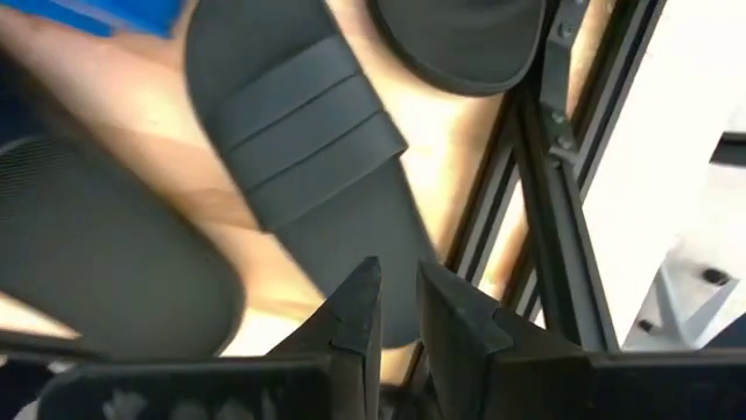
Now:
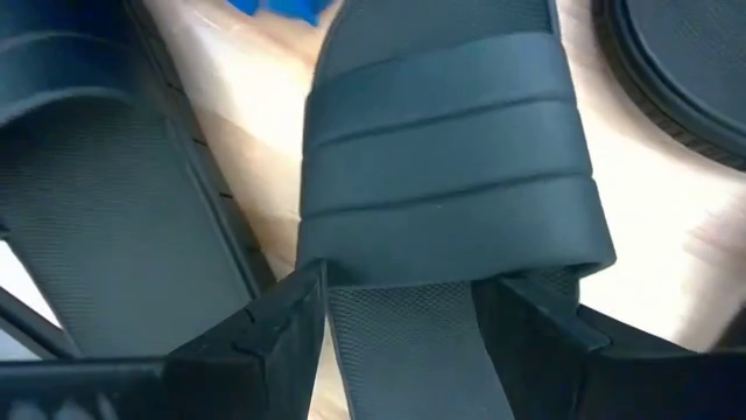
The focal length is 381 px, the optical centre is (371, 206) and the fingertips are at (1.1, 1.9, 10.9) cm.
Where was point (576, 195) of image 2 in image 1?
[381, 122]
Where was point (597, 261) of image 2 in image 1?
[401, 150]
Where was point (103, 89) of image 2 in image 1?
[19, 140]
